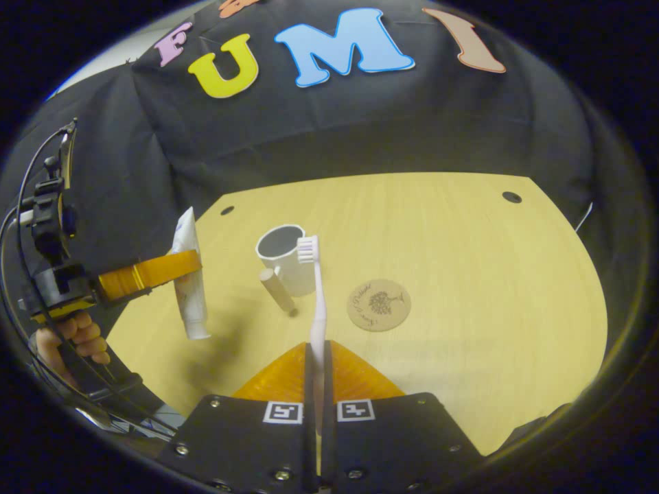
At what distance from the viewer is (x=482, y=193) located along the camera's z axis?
45.5 cm

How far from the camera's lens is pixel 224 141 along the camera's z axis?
2.263ft

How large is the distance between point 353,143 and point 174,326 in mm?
700

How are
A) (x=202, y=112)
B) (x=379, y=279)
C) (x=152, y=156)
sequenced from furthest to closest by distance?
1. (x=152, y=156)
2. (x=202, y=112)
3. (x=379, y=279)

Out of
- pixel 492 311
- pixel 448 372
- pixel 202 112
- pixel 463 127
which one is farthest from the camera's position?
pixel 202 112

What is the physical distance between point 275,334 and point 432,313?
22.4 centimetres

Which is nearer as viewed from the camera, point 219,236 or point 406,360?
point 406,360

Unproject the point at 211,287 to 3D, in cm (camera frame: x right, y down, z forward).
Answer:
(-24.3, 9.4, 40.0)

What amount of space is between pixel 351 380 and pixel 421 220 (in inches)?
15.97

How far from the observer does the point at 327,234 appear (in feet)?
1.506

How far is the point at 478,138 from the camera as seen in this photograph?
42.4cm

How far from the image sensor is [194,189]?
907 mm

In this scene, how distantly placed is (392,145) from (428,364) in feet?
1.965

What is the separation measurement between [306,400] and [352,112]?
2.205 feet

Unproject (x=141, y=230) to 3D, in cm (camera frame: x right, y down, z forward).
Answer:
(-78.9, -9.0, 67.3)

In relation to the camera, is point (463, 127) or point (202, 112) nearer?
point (463, 127)

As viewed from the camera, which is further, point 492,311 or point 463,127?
point 463,127

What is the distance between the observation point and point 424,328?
251 mm

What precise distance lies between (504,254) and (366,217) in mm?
304

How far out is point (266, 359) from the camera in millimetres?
258

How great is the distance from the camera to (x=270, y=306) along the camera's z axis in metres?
0.334

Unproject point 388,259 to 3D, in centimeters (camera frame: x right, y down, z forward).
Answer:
(10.1, 2.3, 36.6)

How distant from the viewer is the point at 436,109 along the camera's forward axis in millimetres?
416
